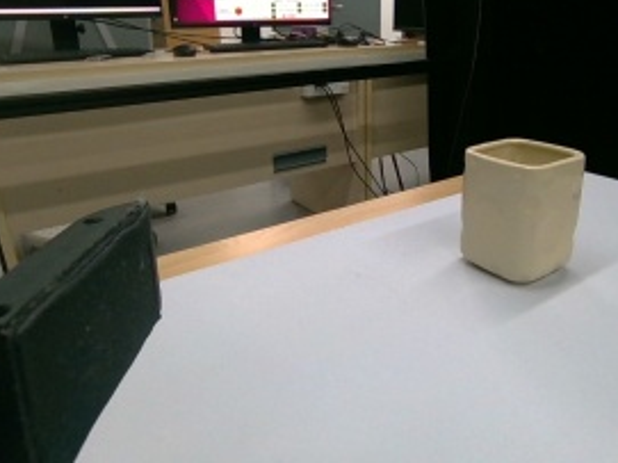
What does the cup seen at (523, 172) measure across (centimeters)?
10.0 cm

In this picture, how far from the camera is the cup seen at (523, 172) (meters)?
0.389 m

